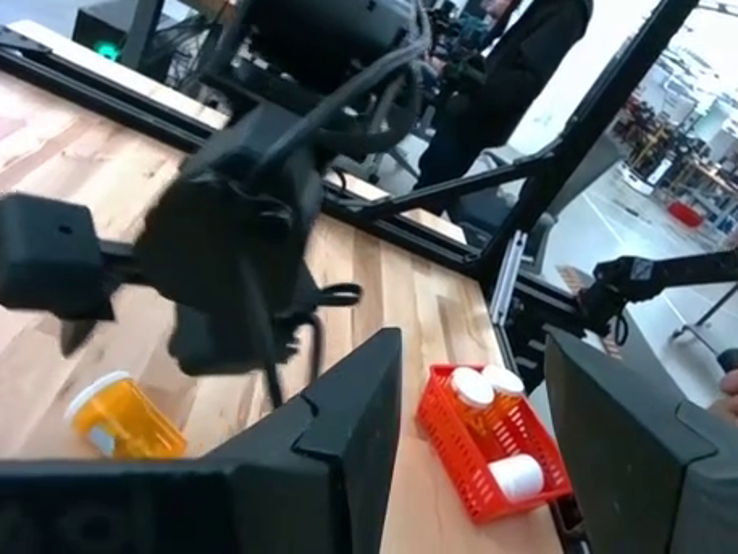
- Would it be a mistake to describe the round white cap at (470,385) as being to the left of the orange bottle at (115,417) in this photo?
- yes
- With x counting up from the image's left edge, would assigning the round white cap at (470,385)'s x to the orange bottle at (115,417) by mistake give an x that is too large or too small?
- too large
